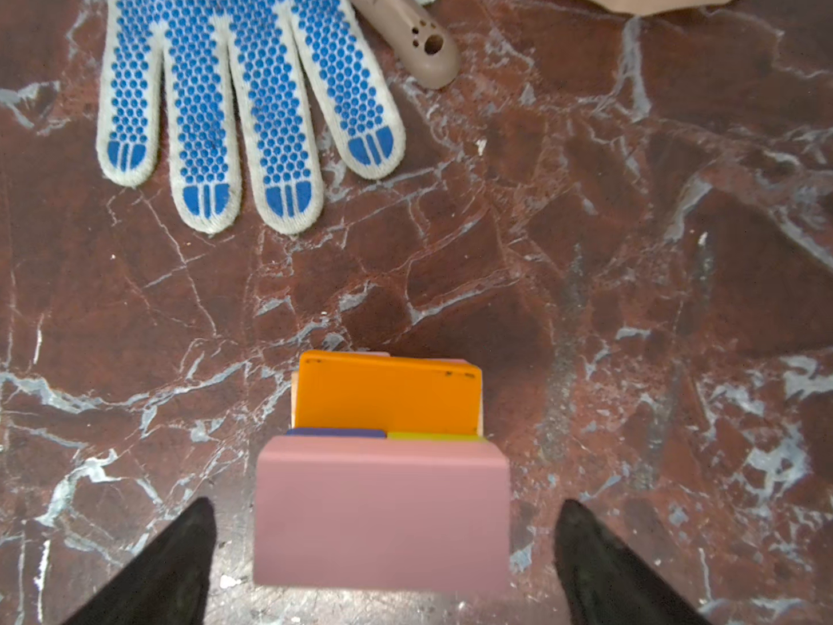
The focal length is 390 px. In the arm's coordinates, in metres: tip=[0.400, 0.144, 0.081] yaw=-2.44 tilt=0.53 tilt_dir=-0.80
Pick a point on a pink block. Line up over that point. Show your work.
Pink block: at (374, 513)
Spot straight below the gripper: (376, 517)
Error right in the picture: about 0.000 m
Error up in the picture: about 0.001 m
Picture right, in the arm's axes = (cos(yaw), sin(yaw)) = (cos(-2.44), sin(-2.44)) = (-0.764, -0.645)
Picture up, in the arm's axes = (-sin(yaw), cos(yaw)) = (0.645, -0.764)
Move = error right * picture right + error up * picture up = 0.000 * (-0.764, -0.645) + 0.001 * (0.645, -0.764) = (0.001, -0.001) m
Target = tip + move = (0.400, 0.144) + (0.001, -0.001) = (0.401, 0.143) m
Distance to move = sqrt(0.001^2 + (-0.001)^2) = 0.001 m
Lined up to begin with (within 0.02 m)? 0.001 < 0.02, so yes
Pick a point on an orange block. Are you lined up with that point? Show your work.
Orange block: at (355, 391)
Spot straight below the gripper: (376, 517)
Error right in the picture: about -0.008 m
Error up in the picture: about 0.023 m
Picture right, in the arm's axes = (cos(yaw), sin(yaw)) = (cos(-2.44), sin(-2.44)) = (-0.764, -0.645)
Picture up, in the arm's axes = (-sin(yaw), cos(yaw)) = (0.645, -0.764)
Move = error right * picture right + error up * picture up = -0.008 * (-0.764, -0.645) + 0.023 * (0.645, -0.764) = (0.021, -0.012) m
Target = tip + move = (0.400, 0.144) + (0.021, -0.012) = (0.421, 0.132) m
Distance to move = sqrt(0.021^2 + (-0.012)^2) = 0.024 m
Lined up (within 0.02 m)? 0.024 >= 0.02, so no
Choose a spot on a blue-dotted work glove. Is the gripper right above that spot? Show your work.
Blue-dotted work glove: at (241, 17)
Spot straight below the gripper: (376, 517)
Error right in the picture: about -0.059 m
Error up in the picture: about 0.167 m
Picture right, in the arm's axes = (cos(yaw), sin(yaw)) = (cos(-2.44), sin(-2.44)) = (-0.764, -0.645)
Picture up, in the arm's axes = (-sin(yaw), cos(yaw)) = (0.645, -0.764)
Move = error right * picture right + error up * picture up = -0.059 * (-0.764, -0.645) + 0.167 * (0.645, -0.764) = (0.153, -0.090) m
Target = tip + move = (0.400, 0.144) + (0.153, -0.090) = (0.553, 0.054) m
Distance to move = sqrt(0.153^2 + (-0.090)^2) = 0.178 m
Lined up (within 0.02 m)? 0.178 >= 0.02, so no
